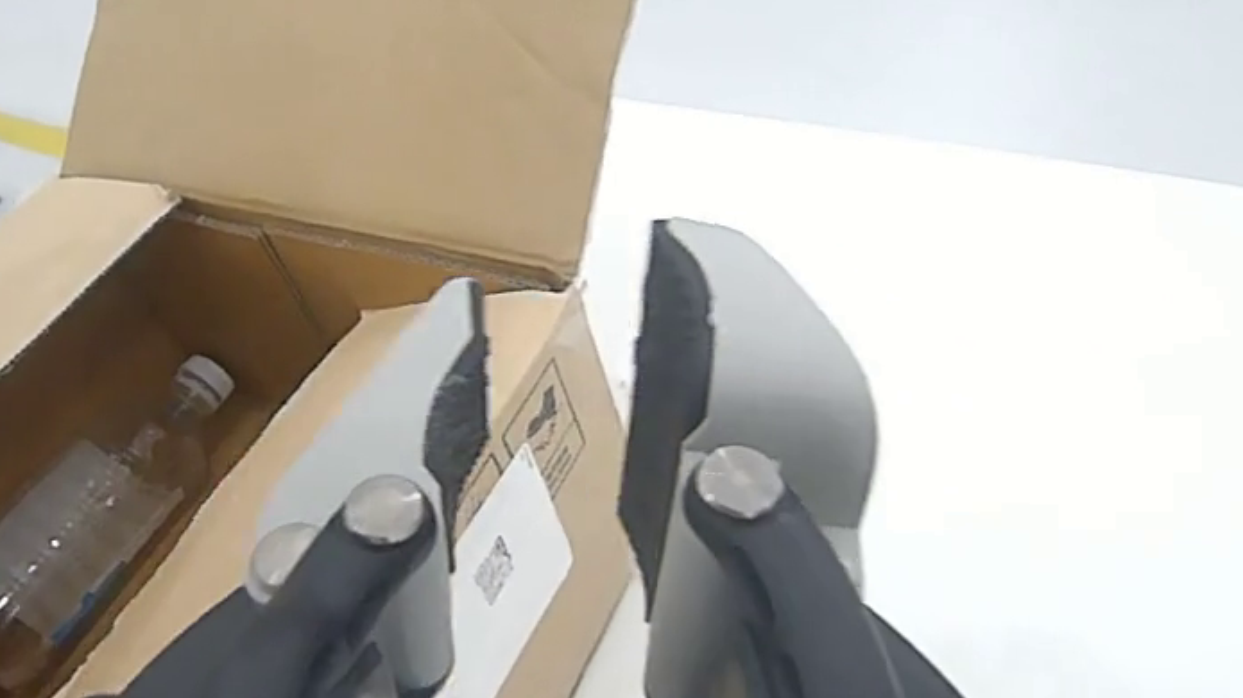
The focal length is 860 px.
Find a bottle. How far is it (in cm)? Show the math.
Position in the image: (47, 568)
Edges: (46, 472), (135, 561)
Size in pixels = √((135 − 46)² + (561 − 472)²) = 126 px
True size ≈ 6.1 cm
Depth = focal length × true size ÷ size in pixels = 860 × 6.1 ÷ 126 = 41.6 cm
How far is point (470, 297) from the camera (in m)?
0.12
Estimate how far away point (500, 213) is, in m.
0.30
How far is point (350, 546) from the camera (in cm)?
8.3
